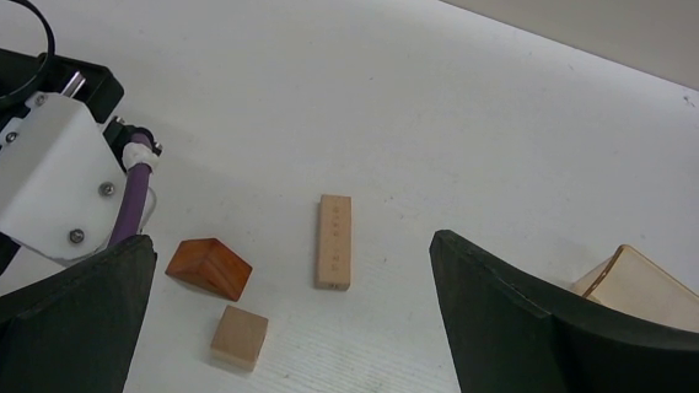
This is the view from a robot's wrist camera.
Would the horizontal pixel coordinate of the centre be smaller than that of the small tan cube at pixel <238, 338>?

no

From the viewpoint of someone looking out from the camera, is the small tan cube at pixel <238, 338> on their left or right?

left

